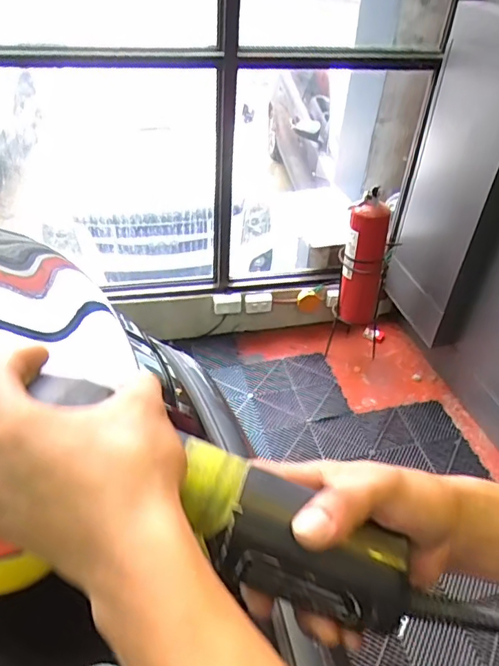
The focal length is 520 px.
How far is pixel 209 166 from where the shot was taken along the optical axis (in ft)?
8.471

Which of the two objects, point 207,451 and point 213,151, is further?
point 213,151

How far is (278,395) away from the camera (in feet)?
6.745

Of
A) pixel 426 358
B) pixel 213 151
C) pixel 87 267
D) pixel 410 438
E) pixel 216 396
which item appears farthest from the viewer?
pixel 87 267

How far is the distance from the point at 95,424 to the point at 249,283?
1931mm

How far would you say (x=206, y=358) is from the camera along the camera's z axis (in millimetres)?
2173

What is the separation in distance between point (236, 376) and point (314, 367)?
315 millimetres

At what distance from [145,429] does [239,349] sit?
2.006 metres

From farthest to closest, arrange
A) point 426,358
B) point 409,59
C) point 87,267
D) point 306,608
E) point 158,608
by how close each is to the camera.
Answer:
point 87,267 > point 426,358 > point 409,59 > point 306,608 > point 158,608

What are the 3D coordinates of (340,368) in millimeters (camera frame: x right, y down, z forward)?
(362, 141, 2078)

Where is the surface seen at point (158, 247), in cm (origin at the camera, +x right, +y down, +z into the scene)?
(-47.6, -45.1, 275.6)

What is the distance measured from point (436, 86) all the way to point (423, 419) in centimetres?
116.9

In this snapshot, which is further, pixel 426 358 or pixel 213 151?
pixel 213 151

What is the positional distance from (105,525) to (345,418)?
1845 mm

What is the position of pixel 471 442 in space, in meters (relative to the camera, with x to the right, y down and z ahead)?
(0.829, 0.409, 1.962)

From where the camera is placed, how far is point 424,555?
0.303 metres

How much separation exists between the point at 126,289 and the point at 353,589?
1.888 metres

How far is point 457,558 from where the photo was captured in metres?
0.309

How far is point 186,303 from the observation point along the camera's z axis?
6.933ft

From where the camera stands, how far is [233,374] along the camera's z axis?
2142 millimetres

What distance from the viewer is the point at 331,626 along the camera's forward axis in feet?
0.914

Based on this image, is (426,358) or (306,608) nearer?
(306,608)

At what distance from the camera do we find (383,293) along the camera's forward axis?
2229 mm
